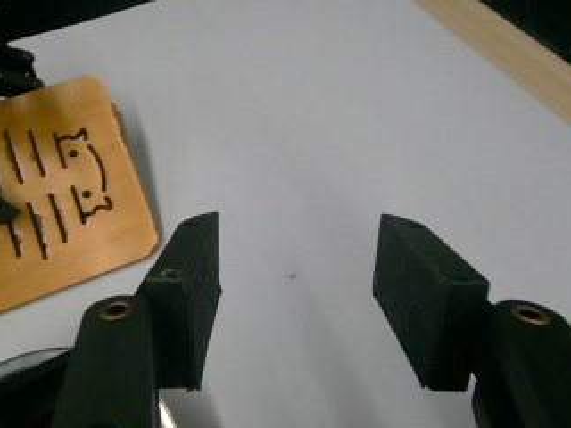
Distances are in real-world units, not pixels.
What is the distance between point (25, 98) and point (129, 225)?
0.12 m

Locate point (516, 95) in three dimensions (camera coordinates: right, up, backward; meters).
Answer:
(0.196, 0.101, -0.342)

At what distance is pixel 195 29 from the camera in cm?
39.3

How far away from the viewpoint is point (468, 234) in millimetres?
271

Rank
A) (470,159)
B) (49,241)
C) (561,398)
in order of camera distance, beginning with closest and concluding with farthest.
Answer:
1. (561,398)
2. (49,241)
3. (470,159)

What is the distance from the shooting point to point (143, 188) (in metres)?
0.29

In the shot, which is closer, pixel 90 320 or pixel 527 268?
pixel 90 320

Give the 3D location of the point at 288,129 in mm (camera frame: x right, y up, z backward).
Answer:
(2, 70, -321)

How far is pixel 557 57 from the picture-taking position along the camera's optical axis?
401mm

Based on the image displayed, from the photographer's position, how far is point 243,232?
270 millimetres

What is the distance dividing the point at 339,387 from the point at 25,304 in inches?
7.99

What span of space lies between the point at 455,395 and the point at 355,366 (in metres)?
0.06

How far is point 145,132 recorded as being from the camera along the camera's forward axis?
1.041 feet

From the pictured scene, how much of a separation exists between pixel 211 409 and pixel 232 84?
26.4 cm

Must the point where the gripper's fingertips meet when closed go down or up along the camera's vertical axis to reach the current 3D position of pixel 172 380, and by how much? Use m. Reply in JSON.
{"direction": "down", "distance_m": 0.026}

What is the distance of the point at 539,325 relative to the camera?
6.6 cm

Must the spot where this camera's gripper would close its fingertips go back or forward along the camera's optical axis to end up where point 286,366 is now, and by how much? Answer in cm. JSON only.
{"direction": "forward", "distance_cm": 11.2}

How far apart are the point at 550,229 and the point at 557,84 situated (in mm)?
187

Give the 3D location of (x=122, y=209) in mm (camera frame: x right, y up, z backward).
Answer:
(-111, 3, -257)

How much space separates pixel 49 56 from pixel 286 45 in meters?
0.24

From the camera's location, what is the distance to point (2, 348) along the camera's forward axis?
22.5 cm

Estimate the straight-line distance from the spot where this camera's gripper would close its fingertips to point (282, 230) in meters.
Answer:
0.16

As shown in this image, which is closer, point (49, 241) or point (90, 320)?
point (90, 320)

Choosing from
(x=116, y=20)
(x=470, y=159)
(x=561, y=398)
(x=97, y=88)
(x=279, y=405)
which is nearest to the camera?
(x=561, y=398)

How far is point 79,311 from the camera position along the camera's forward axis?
23.8 cm

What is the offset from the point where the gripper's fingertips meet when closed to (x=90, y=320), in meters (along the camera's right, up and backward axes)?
(-0.034, -0.011, 0.051)

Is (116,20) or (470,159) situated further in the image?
(116,20)
